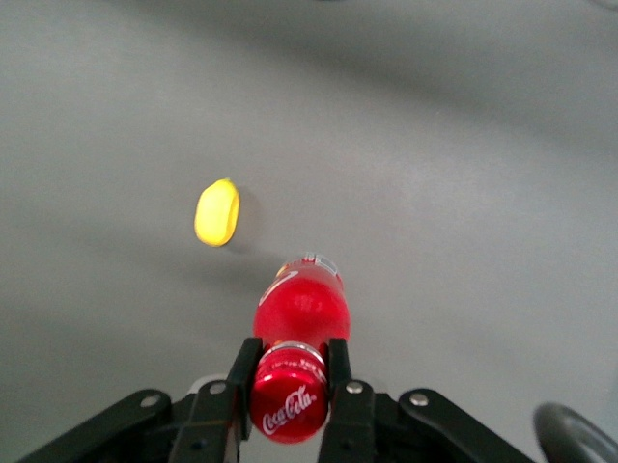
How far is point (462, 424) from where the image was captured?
9.1cm

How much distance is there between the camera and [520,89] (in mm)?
467

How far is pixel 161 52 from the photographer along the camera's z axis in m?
0.490

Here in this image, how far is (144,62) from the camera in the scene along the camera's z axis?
0.492 meters

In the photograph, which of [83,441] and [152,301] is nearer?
[83,441]

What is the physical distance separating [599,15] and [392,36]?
0.822 ft

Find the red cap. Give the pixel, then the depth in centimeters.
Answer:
(288, 408), 11.3 centimeters

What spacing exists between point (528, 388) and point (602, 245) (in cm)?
21.4

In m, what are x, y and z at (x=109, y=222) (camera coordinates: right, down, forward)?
(-0.285, -0.014, 0.518)

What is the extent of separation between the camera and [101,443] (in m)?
0.089

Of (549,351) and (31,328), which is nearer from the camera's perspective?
(549,351)

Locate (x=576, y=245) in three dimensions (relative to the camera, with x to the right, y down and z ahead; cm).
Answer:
(34.4, 1.8, 48.2)

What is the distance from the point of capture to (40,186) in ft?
1.704

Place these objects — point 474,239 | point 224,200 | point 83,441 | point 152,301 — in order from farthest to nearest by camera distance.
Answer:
point 152,301
point 474,239
point 224,200
point 83,441

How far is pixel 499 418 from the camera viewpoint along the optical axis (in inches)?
20.15

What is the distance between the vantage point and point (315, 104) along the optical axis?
484mm

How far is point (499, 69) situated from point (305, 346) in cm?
48.0

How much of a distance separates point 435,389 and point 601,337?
9.06 inches
